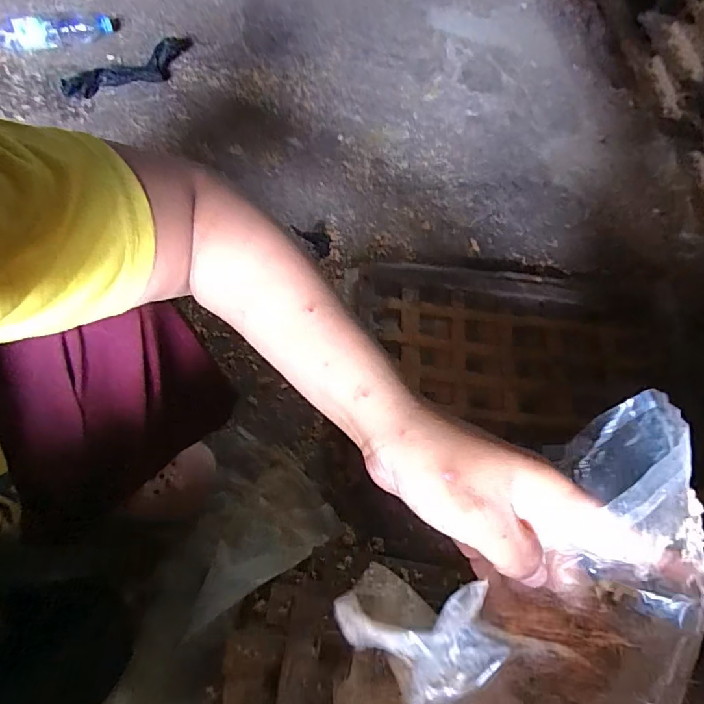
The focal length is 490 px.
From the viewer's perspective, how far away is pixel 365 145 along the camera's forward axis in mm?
1145

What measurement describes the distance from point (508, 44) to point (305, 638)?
1557 mm

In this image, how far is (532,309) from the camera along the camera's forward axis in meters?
0.844

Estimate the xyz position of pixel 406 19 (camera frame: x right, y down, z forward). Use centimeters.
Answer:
(16.1, -98.9, 144.9)

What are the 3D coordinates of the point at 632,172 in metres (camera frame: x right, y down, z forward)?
(0.656, -0.419, 1.139)

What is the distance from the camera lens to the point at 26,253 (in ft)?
0.740

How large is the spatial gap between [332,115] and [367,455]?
1123 millimetres

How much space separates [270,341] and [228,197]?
0.331 ft

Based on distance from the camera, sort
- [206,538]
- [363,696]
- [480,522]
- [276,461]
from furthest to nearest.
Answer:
1. [276,461]
2. [206,538]
3. [363,696]
4. [480,522]

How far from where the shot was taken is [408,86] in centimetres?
127.1

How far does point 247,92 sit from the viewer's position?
117.1cm

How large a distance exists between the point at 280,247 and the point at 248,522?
450mm

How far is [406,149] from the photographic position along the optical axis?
45.17 inches

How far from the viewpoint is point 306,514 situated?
64.2cm

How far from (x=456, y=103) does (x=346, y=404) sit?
4.010ft

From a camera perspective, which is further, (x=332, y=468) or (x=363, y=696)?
(x=332, y=468)

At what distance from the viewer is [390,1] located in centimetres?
151.2

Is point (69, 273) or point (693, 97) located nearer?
point (69, 273)

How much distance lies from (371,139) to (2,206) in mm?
1057

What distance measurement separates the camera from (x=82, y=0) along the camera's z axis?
1186 mm

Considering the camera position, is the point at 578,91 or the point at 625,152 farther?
the point at 578,91

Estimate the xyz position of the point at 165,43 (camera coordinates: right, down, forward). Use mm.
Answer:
(-433, -716, 1133)

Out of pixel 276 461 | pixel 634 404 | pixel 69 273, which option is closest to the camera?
pixel 69 273
